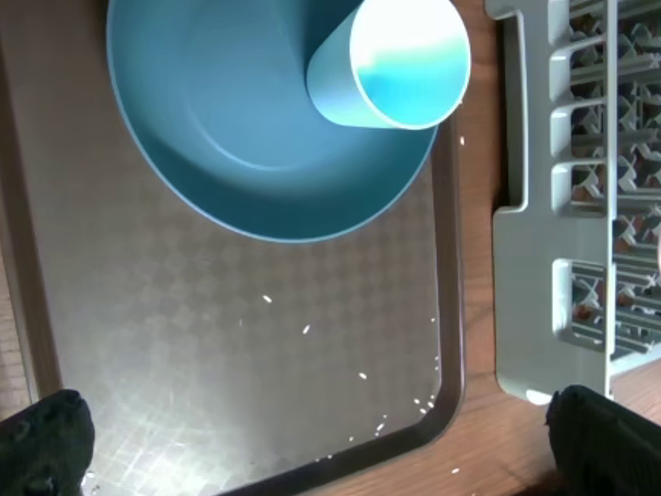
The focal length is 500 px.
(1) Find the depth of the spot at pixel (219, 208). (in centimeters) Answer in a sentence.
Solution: The camera is 27.8 centimetres from the spot at pixel (219, 208).
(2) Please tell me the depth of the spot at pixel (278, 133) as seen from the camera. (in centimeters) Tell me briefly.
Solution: About 32.3 centimetres.
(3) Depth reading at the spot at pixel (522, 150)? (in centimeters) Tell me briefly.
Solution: 38.3 centimetres or so.
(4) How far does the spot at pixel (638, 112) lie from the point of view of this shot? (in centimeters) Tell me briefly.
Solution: Estimated at 46.6 centimetres.
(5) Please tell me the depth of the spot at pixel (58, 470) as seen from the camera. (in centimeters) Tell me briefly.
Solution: 8.4 centimetres.
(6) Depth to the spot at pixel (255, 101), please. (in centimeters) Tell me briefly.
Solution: 31.4 centimetres, roughly.
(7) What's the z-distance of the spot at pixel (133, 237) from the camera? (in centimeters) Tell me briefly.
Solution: Depth: 29.2 centimetres.
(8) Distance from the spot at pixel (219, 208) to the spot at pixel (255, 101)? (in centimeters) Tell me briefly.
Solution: approx 8.1 centimetres
